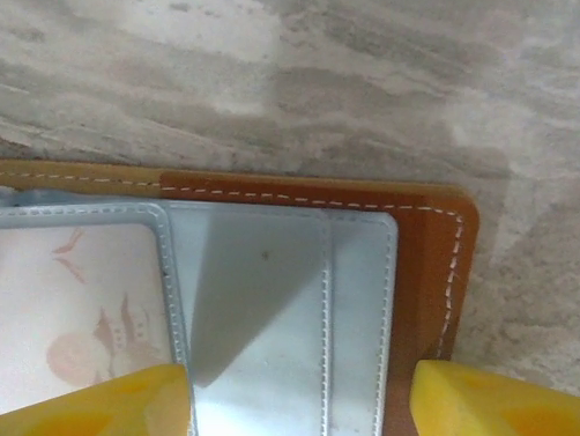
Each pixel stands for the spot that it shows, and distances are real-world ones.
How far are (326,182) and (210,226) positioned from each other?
23 mm

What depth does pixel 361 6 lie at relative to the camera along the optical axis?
0.070 m

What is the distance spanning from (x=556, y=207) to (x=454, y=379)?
35mm

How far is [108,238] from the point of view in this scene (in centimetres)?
8.8

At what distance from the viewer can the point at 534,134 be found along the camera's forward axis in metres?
0.073

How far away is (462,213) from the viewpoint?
0.258 ft

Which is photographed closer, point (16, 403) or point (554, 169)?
point (554, 169)

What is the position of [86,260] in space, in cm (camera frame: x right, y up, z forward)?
(-4.1, -0.9, 9.0)

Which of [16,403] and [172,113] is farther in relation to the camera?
[16,403]

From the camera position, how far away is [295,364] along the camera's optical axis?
0.304 feet

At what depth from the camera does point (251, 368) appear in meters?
0.094

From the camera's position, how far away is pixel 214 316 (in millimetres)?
92

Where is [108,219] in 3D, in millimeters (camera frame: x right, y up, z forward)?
(-35, 0, 87)

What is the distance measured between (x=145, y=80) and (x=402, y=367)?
0.073m

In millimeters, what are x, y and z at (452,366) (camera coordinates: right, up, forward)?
(31, -28, 85)

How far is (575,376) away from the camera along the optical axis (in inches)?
3.50

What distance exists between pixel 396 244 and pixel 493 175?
0.020 metres

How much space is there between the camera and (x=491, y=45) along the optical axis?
69 millimetres

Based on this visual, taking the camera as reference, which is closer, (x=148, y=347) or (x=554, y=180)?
(x=554, y=180)

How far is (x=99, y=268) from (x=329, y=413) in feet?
0.184

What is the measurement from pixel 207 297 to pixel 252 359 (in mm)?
16
